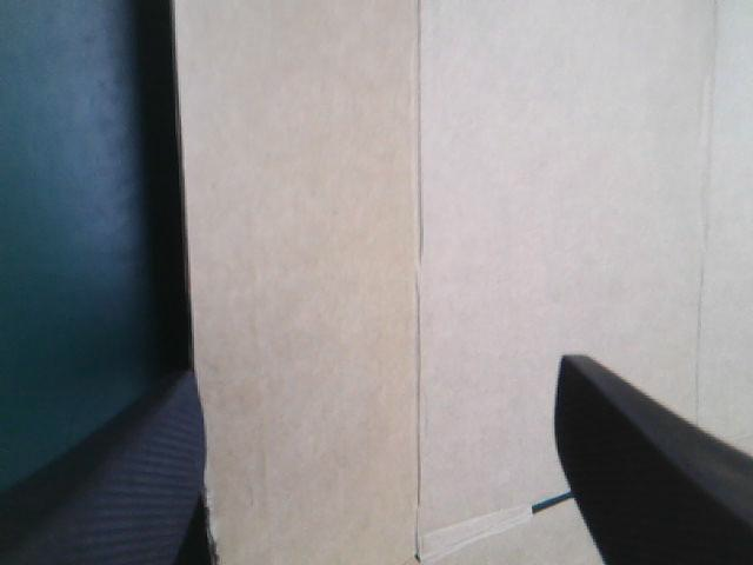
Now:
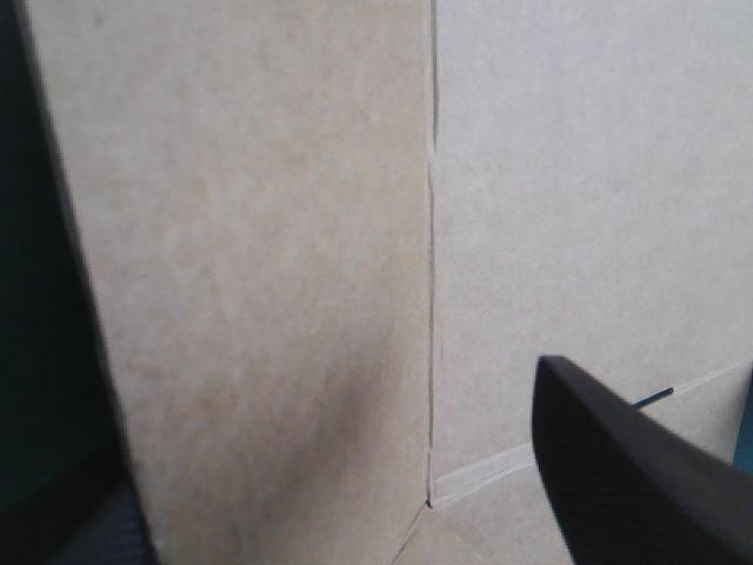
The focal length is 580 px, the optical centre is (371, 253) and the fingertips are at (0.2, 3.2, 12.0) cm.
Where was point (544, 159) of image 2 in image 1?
[499, 274]
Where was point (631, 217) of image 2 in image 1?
[570, 321]
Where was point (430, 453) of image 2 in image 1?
[418, 511]
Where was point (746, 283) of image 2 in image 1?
[675, 382]
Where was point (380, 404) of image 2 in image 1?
[368, 445]
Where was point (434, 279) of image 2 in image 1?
[420, 361]
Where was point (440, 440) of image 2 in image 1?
[426, 500]
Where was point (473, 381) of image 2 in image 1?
[452, 449]
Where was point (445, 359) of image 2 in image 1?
[429, 428]
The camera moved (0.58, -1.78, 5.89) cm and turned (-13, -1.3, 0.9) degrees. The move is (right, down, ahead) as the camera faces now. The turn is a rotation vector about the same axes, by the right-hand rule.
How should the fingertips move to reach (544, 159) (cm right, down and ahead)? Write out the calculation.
Match in image 1: (499, 274)
Lens distortion: small
Corrected for the turn = (499, 274) rotated by (13, 1.3, -0.9) degrees = (515, 139)
Disparity in x = 515 - 544 = -29 px
Pixels from centre = 515 - 371 = 144 px
Depth = (focal length * move right - pixels from centre * move ahead) / disparity = (580 * 0.58 - 144 * 5.89) / (-29) = (336.4 - 848.16) / (-29) = -511.76 / (-29) = 17.6 cm
Right of the camera = (x - centre x) * depth / focal length = (544 - 371) * 17.6 / 580 = 5.2 cm
Down from the camera = (y - centre y) * depth / focal length = (159 - 253) * 17.6 / 580 = -2.9 cm
From the fingertips = (right, down, depth) - fingertips = (5.2, -2.9, 17.6) - (0.2, 3.2, 12.0) = (5.0, -6.1, 5.6) cm
Between the fingers? no
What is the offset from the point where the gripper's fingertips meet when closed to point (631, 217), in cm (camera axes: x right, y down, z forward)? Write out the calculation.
Match in image 1: (570, 321)
Lens distortion: small
Corrected for the turn = (570, 321) rotated by (13, 1.3, -0.9) degrees = (585, 186)
Disparity in x = 585 - 631 = -46 px
Pixels from centre = 585 - 371 = 214 px
Depth = (focal length * move right - pixels from centre * move ahead) / disparity = (580 * 0.58 - 214 * 5.89) / (-46) = (336.4 - 1260.46) / (-46) = -924.06 / (-46) = 20.1 cm
Right of the camera = (x - centre x) * depth / focal length = (631 - 371) * 20.1 / 580 = 9.0 cm
Down from the camera = (y - centre y) * depth / focal length = (217 - 253) * 20.1 / 580 = -1.2 cm
From the fingertips = (right, down, depth) - fingertips = (9.0, -1.2, 20.1) - (0.2, 3.2, 12.0) = (8.8, -4.4, 8.1) cm
Between the fingers? no
